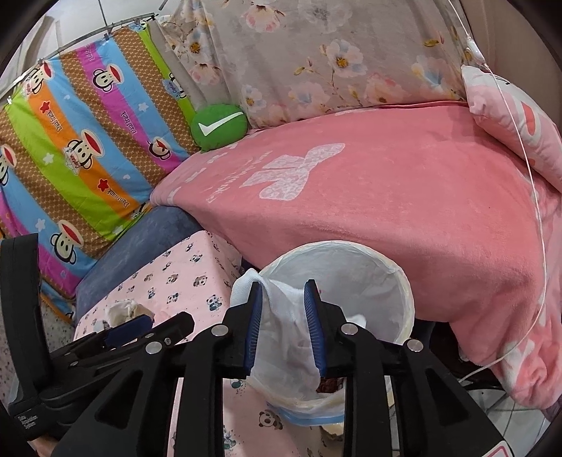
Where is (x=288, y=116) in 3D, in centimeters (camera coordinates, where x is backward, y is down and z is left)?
(-104.6, -58.7, -3.8)

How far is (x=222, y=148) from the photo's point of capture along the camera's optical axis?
3.676 ft

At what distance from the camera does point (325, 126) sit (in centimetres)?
73.7

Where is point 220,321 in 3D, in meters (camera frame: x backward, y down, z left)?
(-0.311, 0.145, 0.096)

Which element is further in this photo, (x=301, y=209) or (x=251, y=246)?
(x=251, y=246)

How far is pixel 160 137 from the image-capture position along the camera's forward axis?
103.1 centimetres

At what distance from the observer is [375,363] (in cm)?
6.3

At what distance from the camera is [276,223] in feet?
1.415

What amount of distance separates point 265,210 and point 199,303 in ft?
0.734

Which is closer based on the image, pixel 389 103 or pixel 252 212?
pixel 252 212

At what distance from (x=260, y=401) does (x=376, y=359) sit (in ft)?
0.690

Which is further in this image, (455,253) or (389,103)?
(389,103)

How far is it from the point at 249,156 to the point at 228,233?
32.3 cm

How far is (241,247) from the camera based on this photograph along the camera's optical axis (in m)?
0.624

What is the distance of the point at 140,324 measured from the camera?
0.168 m

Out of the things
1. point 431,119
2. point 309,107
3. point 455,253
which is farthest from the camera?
point 309,107

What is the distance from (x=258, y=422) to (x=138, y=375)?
20.1cm

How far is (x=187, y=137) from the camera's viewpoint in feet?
3.858

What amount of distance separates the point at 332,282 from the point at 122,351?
0.350 metres

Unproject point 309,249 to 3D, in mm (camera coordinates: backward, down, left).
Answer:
(-347, 34, -45)

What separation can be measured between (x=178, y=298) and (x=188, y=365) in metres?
0.380

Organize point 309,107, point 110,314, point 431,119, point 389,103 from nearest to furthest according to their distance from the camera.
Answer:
point 110,314, point 431,119, point 389,103, point 309,107

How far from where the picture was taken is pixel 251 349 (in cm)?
8.1
